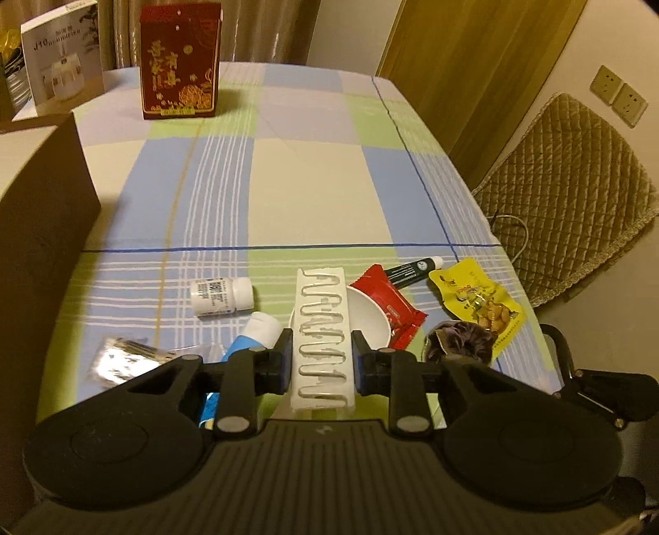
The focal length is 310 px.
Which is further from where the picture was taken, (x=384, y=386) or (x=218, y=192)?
(x=218, y=192)

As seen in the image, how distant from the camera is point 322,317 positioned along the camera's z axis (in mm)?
136

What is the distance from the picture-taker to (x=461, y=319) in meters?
0.267

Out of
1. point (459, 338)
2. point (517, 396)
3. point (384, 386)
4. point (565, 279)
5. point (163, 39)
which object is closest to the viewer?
point (517, 396)

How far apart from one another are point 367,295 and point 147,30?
39.7 centimetres

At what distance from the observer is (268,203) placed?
1.025ft

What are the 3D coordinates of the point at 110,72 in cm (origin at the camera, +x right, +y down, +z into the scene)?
(-44.5, -39.6, 42.8)

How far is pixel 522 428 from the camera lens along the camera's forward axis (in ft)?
0.162

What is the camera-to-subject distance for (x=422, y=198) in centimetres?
37.5

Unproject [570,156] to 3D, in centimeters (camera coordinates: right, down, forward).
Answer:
(61.5, -26.5, 55.0)

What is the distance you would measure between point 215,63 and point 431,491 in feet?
1.415

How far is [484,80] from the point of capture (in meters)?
0.617

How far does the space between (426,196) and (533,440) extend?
366mm

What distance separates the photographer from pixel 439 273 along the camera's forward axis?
0.959ft

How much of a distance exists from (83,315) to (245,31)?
1425 mm

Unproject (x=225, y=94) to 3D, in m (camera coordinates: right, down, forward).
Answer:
(-0.161, -0.273, 0.427)

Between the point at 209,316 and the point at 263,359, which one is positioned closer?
the point at 263,359

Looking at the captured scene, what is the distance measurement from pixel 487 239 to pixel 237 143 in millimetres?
346

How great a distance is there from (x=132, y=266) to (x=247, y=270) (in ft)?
0.355

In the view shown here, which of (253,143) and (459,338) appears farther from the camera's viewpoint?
(253,143)

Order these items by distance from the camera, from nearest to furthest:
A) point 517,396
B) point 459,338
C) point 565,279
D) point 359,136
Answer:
point 517,396 → point 459,338 → point 359,136 → point 565,279

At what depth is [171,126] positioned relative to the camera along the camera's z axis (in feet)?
1.165

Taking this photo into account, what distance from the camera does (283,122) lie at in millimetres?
405
